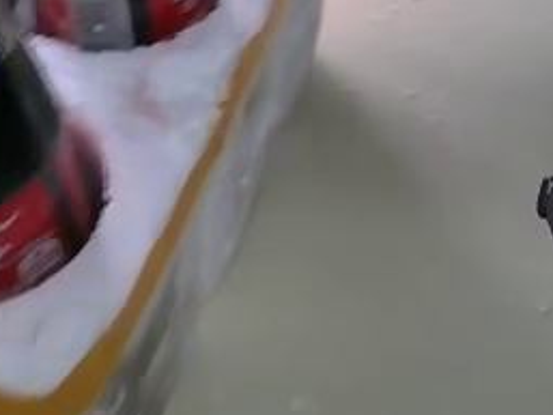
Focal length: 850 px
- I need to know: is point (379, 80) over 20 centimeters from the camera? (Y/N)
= Y
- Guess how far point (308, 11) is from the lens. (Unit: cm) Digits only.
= 30.1
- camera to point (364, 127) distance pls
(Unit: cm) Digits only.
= 33.7
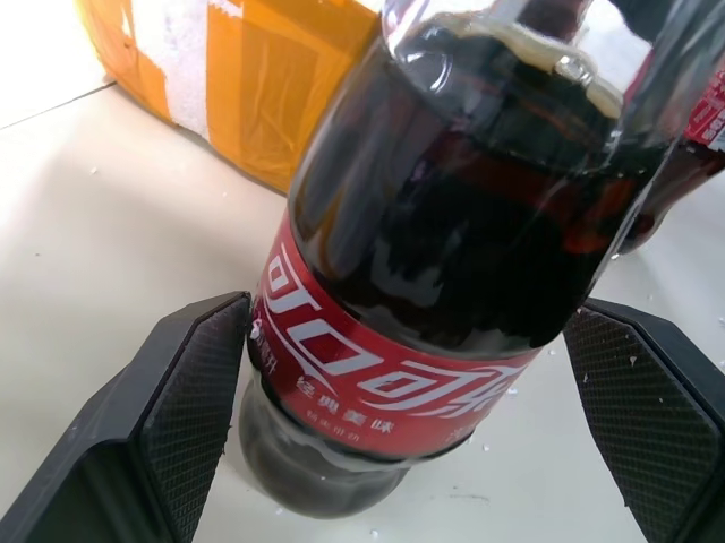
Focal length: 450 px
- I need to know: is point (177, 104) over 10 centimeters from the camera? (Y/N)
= Y
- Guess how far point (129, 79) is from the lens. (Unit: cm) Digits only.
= 20.6
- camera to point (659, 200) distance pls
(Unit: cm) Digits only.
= 21.4
